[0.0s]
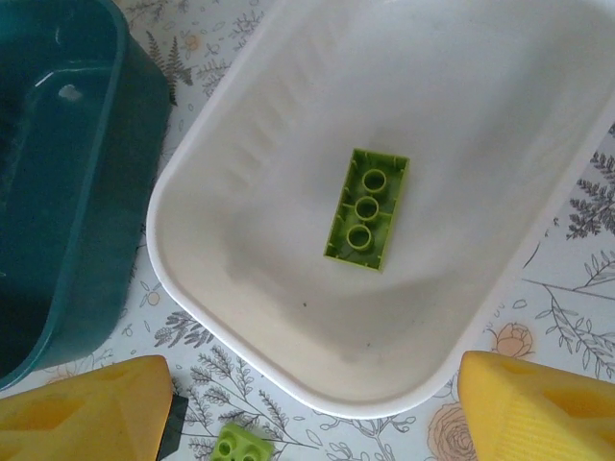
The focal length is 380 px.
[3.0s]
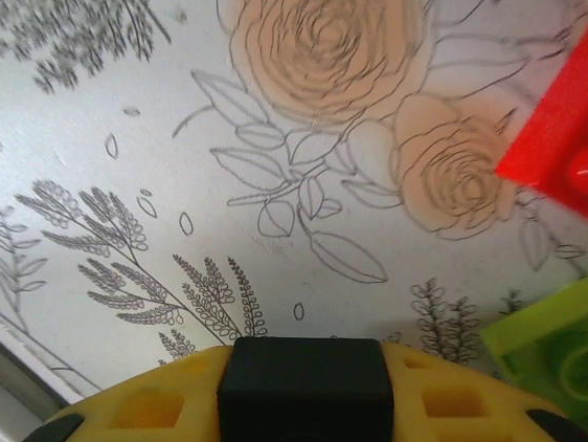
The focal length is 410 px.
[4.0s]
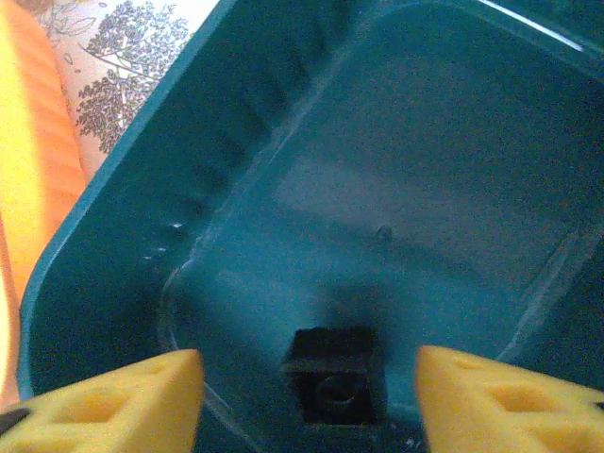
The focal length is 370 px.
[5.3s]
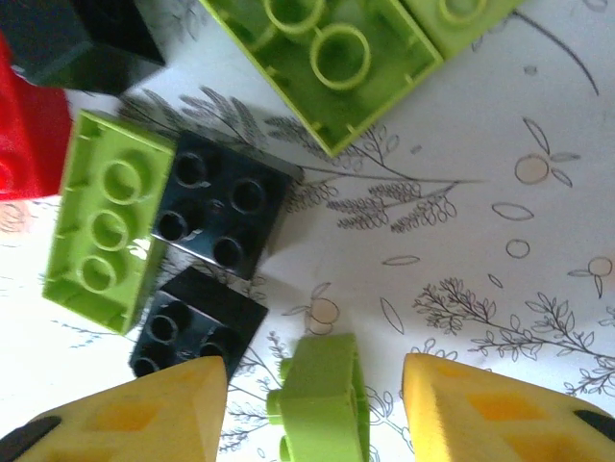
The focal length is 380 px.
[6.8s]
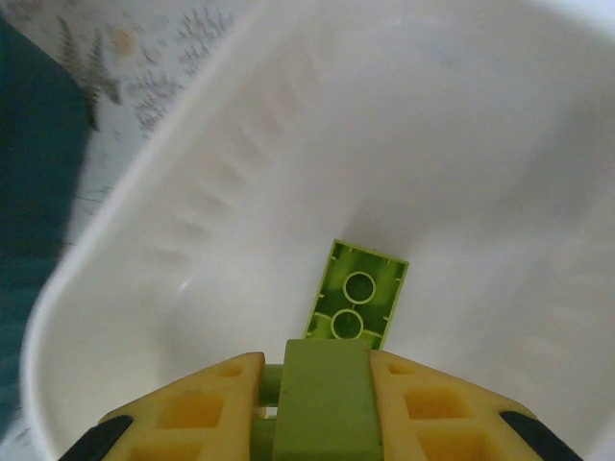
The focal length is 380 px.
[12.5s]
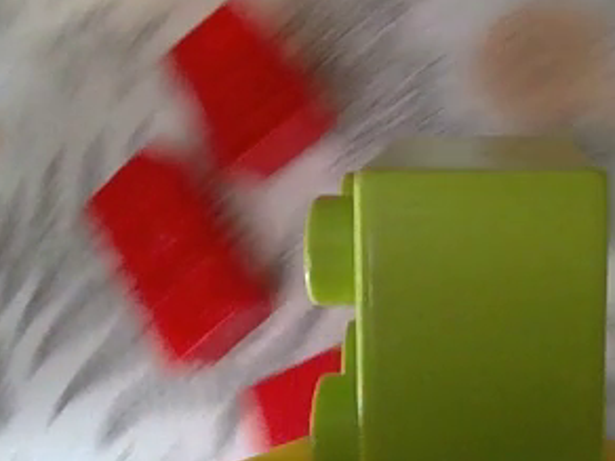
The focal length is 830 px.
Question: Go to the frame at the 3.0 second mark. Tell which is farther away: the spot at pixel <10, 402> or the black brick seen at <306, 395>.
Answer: The spot at pixel <10, 402>.

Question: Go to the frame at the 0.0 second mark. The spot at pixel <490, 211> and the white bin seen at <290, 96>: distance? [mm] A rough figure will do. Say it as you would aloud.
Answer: One hundred thirty-eight millimetres.

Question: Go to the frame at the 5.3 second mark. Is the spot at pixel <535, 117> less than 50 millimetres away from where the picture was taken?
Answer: No.

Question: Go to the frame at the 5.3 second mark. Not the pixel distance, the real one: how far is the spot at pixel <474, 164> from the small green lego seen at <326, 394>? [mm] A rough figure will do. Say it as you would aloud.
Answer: Seventy-four millimetres.

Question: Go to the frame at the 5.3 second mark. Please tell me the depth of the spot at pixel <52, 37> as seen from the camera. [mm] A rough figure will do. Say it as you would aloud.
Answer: Eighty-two millimetres.

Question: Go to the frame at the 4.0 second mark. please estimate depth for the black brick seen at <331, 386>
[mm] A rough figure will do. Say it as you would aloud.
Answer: One hundred twenty-four millimetres.

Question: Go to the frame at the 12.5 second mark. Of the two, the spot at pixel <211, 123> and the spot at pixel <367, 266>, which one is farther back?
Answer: The spot at pixel <211, 123>.

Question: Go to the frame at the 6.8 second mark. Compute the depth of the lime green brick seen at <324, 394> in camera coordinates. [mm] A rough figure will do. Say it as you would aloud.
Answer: Seventy-one millimetres.

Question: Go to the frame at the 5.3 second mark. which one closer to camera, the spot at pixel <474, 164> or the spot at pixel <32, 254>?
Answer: The spot at pixel <474, 164>.

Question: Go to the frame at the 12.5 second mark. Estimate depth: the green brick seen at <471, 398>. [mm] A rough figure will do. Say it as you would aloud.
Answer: Sixty-five millimetres.

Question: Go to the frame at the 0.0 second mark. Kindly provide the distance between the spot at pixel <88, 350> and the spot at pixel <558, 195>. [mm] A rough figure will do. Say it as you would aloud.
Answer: Two hundred seventy-one millimetres.

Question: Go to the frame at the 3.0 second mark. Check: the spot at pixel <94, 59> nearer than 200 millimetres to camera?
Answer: Yes.

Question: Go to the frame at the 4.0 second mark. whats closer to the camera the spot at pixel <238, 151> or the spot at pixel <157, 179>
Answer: The spot at pixel <157, 179>.

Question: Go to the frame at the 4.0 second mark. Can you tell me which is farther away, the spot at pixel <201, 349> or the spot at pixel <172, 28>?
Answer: The spot at pixel <172, 28>.

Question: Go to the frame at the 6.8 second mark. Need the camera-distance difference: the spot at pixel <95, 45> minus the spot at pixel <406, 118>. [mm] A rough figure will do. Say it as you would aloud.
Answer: Thirty-four millimetres.

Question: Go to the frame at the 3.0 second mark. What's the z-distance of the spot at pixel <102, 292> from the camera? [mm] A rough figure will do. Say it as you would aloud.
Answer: One hundred four millimetres.

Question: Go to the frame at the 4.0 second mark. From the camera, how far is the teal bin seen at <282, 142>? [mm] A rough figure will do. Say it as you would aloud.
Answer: One hundred seventy-four millimetres.

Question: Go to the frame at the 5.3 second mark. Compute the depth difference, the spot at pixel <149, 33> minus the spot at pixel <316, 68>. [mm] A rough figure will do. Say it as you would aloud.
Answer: Twenty-four millimetres.

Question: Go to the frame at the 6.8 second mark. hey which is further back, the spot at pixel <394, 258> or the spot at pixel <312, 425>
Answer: The spot at pixel <394, 258>.

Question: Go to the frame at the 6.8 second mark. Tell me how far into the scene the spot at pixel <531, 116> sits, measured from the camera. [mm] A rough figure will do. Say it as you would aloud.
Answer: One hundred seventy millimetres.

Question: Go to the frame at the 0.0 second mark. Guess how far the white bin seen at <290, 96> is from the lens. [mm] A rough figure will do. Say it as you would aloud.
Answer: Two hundred thirty-five millimetres.

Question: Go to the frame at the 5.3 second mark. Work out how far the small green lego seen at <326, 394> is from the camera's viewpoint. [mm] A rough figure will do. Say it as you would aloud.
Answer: Ninety-six millimetres.

